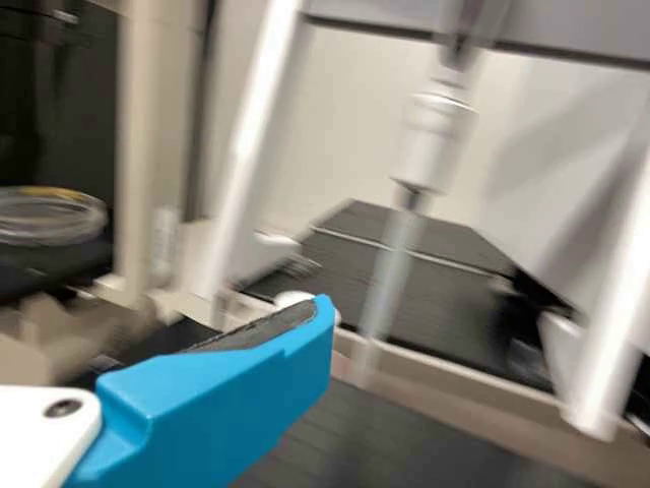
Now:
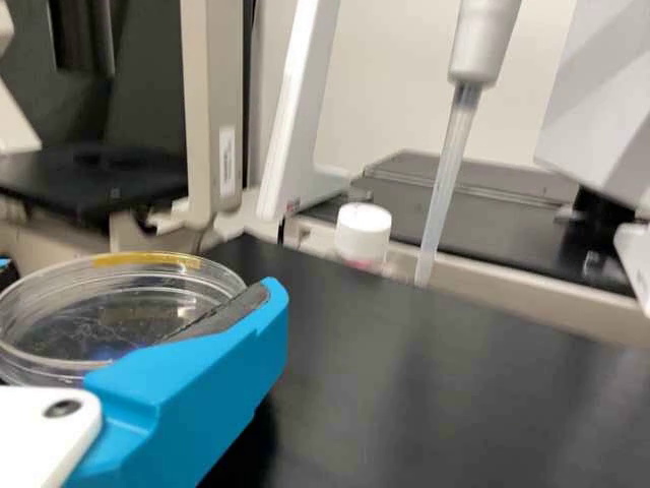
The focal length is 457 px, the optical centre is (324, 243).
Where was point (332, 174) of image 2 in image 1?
[279, 244]
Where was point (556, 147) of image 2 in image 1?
[492, 221]
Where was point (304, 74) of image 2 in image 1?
[250, 158]
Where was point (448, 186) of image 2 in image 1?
[393, 282]
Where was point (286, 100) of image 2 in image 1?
[231, 182]
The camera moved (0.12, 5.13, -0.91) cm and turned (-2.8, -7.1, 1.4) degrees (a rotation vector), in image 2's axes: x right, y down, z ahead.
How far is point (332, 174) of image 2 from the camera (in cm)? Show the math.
In image 1: (279, 244)
Lens distortion: small
Corrected for the turn = (279, 244) rotated by (2.8, 7.1, -1.4) degrees = (336, 222)
Disparity in y = 222 - 174 = 48 px
Pixels from centre = 222 - 243 = -21 px
Depth = (focal length * move down - pixels from centre * move ahead) / disparity = (457 * 5.13 - (-21) * (-0.91)) / 48 = (2344.41 - 19.11) / 48 = 2325.3 / 48 = 48.4 cm
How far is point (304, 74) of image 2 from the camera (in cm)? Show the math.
In image 1: (250, 158)
Lens distortion: small
Corrected for the turn = (250, 158) rotated by (2.8, 7.1, -1.4) degrees = (304, 137)
Disparity in y = 137 - 74 = 63 px
Pixels from centre = 137 - 243 = -106 px
Depth = (focal length * move down - pixels from centre * move ahead) / disparity = (457 * 5.13 - (-106) * (-0.91)) / 63 = (2344.41 - 96.46) / 63 = 2247.95 / 63 = 35.7 cm
